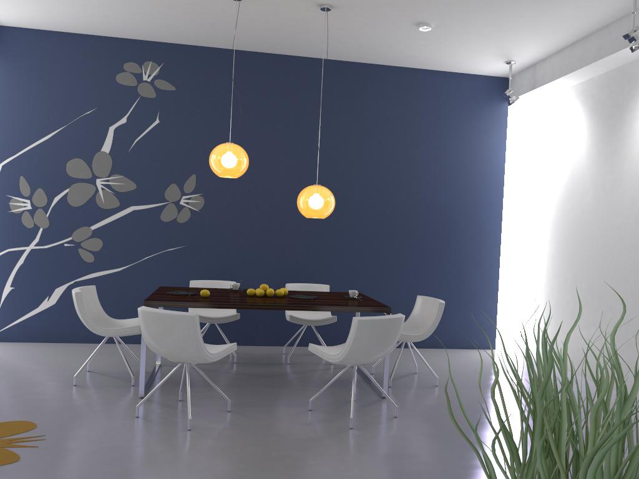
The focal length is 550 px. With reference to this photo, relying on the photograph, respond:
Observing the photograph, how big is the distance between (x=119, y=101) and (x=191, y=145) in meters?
0.94

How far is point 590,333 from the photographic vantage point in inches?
227

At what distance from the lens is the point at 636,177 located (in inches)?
205

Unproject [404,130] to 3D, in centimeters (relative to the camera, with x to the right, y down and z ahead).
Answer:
(106, -135, 688)

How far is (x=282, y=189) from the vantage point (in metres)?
6.64

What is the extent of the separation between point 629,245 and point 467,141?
2.43 m

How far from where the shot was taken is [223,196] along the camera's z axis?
6.53 metres

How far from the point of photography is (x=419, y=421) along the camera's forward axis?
4199 millimetres

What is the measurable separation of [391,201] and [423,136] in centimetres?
90

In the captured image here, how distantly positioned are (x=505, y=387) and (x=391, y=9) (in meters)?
3.73

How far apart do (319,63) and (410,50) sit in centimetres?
112

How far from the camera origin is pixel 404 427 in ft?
13.3

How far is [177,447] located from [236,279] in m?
3.21

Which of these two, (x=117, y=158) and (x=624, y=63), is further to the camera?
(x=117, y=158)

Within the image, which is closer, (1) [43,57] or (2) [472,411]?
(2) [472,411]

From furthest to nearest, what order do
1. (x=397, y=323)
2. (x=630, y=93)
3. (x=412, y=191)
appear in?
1. (x=412, y=191)
2. (x=630, y=93)
3. (x=397, y=323)

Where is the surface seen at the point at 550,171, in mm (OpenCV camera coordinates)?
(2763, -819, 6631)

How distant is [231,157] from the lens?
4860 mm

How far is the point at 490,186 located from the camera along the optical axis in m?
7.08

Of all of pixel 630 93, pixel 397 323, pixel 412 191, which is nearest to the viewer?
pixel 397 323

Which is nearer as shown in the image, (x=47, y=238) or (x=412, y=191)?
(x=47, y=238)

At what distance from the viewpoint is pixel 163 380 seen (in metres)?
4.03

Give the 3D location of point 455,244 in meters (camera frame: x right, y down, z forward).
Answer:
(1.72, 0.06, 7.01)
